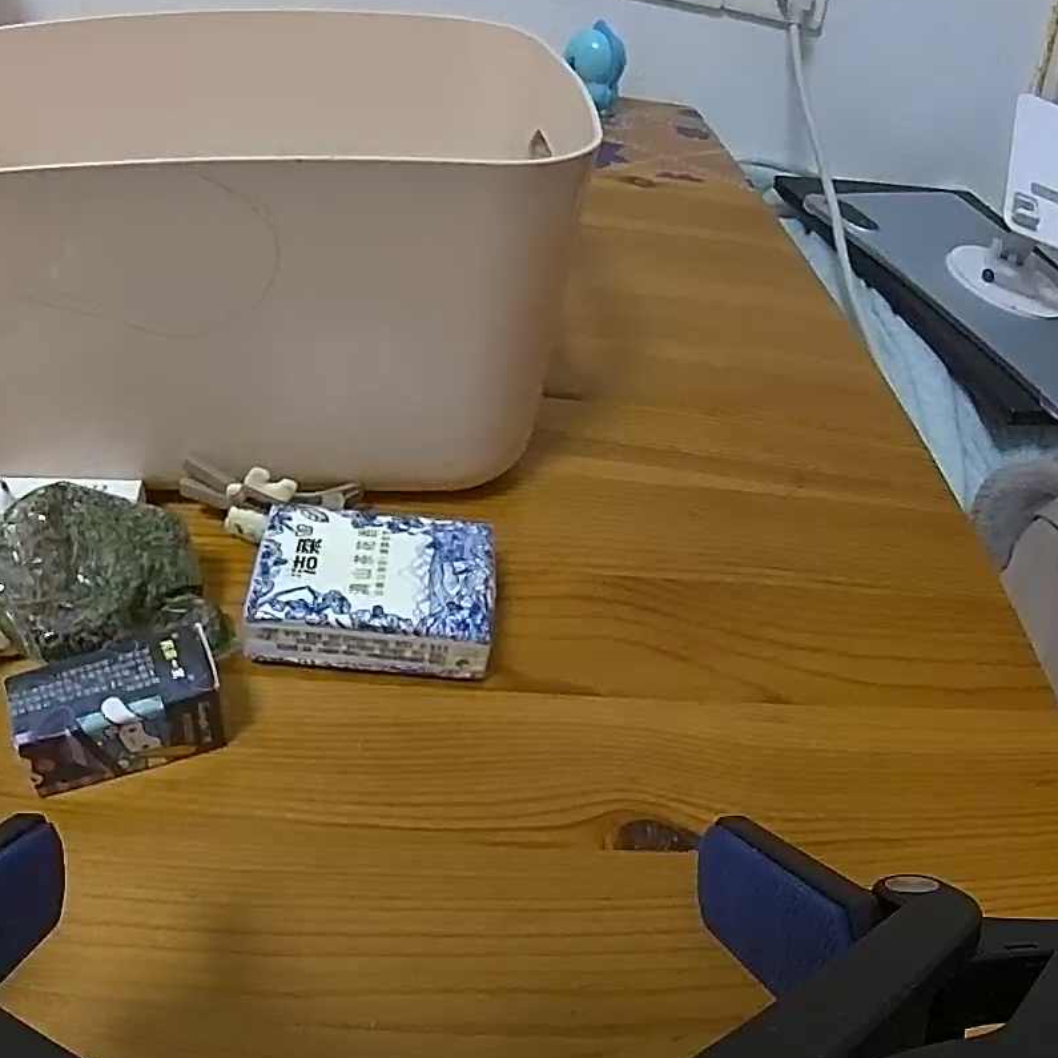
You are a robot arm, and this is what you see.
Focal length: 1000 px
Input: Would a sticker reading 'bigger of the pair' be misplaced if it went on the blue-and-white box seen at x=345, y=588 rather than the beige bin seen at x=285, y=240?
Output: yes
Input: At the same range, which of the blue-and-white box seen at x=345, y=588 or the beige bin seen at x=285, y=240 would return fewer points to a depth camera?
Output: the blue-and-white box
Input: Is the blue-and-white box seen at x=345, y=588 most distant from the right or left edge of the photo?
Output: right
